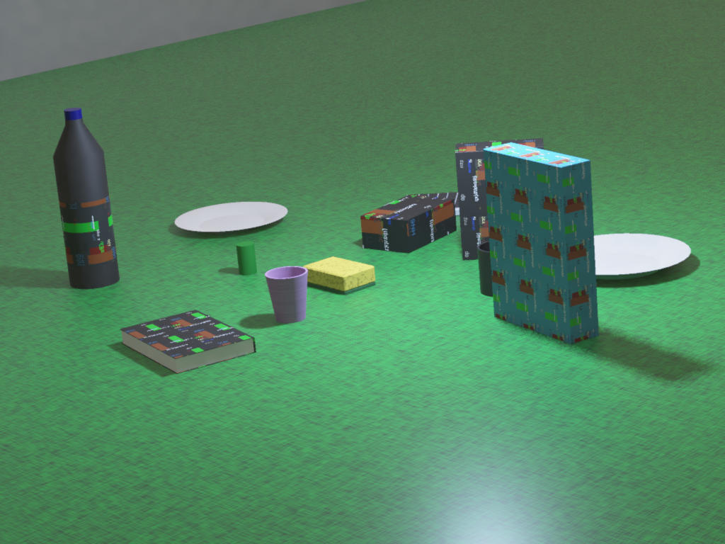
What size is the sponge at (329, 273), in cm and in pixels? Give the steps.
Actual size: about 12.8 cm
Endpoints: (303, 267), (375, 284)
Size in the image = sqrt((375 - 303)^2 + (284 - 267)^2) = 74 px
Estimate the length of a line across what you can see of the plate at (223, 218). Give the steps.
Actual size: about 21.6 cm
Endpoints: (175, 222), (286, 213)
Size in the image = sqrt((286 - 175)^2 + (222 - 213)^2) = 111 px
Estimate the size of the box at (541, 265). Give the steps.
Actual size: about 27.9 cm
Endpoints: (536, 148), (545, 334)
Size in the image = sqrt((545 - 536)^2 + (334 - 148)^2) = 186 px
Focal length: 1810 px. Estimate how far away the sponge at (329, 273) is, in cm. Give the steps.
Depth = focal length * actual size / size in the image = 1810 * 12.8 / 74 = 313.1 cm
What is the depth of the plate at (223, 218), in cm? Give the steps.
Depth = focal length * actual size / size in the image = 1810 * 21.6 / 111 = 352.2 cm
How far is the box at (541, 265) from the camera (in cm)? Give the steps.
Depth = focal length * actual size / size in the image = 1810 * 27.9 / 186 = 271.5 cm
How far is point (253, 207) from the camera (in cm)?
358.2
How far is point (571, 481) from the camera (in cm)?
218.7
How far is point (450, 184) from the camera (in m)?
3.679
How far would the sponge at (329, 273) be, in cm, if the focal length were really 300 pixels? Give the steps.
Depth = focal length * actual size / size in the image = 300 * 12.8 / 74 = 51.9 cm
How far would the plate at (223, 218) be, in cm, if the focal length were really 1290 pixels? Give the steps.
Depth = focal length * actual size / size in the image = 1290 * 21.6 / 111 = 251.0 cm
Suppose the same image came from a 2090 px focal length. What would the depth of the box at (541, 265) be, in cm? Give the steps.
Depth = focal length * actual size / size in the image = 2090 * 27.9 / 186 = 313.5 cm
